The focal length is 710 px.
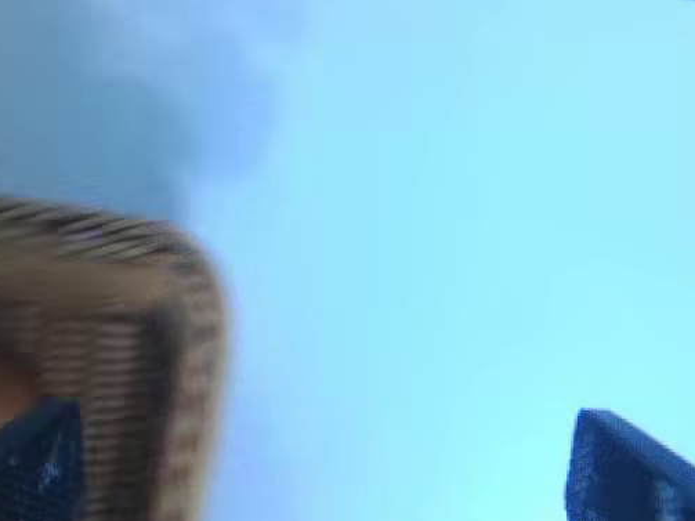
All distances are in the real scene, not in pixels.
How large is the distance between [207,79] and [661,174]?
0.21m

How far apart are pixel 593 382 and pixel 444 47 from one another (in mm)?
168

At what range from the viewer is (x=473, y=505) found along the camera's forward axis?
320mm

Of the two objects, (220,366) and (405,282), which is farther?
(405,282)

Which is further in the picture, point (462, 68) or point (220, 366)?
point (462, 68)

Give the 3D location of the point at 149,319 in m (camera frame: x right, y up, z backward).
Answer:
(-0.082, -0.025, -0.291)

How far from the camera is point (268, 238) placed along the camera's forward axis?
322 millimetres

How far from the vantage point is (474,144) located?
330 mm

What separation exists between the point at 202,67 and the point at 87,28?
0.05 m

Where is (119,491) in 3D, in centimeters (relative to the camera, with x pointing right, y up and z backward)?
(-9.4, -9.5, -29.0)

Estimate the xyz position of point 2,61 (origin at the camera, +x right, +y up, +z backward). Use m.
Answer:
(-0.150, 0.086, -0.308)

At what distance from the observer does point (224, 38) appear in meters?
0.32

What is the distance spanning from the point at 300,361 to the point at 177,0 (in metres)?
0.17

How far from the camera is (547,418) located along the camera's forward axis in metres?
0.32

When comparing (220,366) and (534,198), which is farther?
(534,198)

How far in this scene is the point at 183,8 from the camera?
0.32 m

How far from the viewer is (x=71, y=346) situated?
11.62 inches

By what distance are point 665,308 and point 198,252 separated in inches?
8.42

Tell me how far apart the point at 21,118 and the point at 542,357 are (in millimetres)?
254

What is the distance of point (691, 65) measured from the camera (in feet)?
1.11

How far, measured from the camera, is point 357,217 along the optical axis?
0.33 metres
